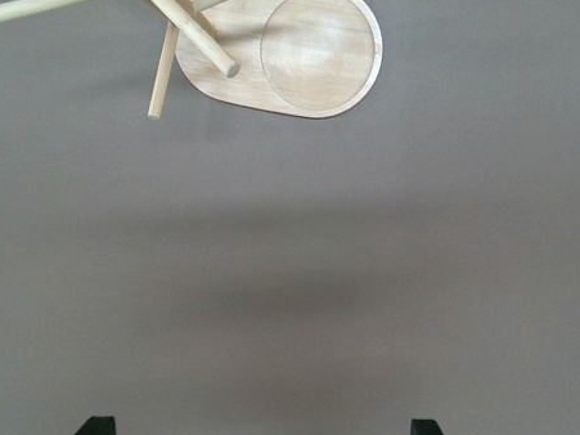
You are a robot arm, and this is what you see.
<question>Estimate how far from the lens the rack at pixel (313,46) is.
(a) 36.0 centimeters
(b) 52.3 centimeters</question>
<answer>b</answer>
<question>What's the camera depth reading for the spot at pixel (468,62)?
(a) 53.3 centimeters
(b) 116.0 centimeters</question>
<answer>a</answer>
<question>Say the depth of the spot at pixel (23,220).
(a) 17.3 centimeters
(b) 31.4 centimeters
(c) 103.9 centimeters
(d) 57.1 centimeters</question>
<answer>d</answer>
<question>Find the depth of the spot at pixel (138,49).
(a) 25.6 centimeters
(b) 53.3 centimeters
(c) 5.9 centimeters
(d) 12.3 centimeters</question>
<answer>b</answer>
<question>Estimate the camera's range to the spot at pixel (219,148).
(a) 197.7 centimeters
(b) 104.6 centimeters
(c) 55.4 centimeters
(d) 373.6 centimeters</question>
<answer>c</answer>
<question>How far from the camera would you say the spot at pixel (149,185) is?
(a) 115.5 centimeters
(b) 56.3 centimeters</question>
<answer>b</answer>
<question>Camera-to-spot at pixel (4,283) range?
(a) 127.0 centimeters
(b) 58.7 centimeters</question>
<answer>b</answer>
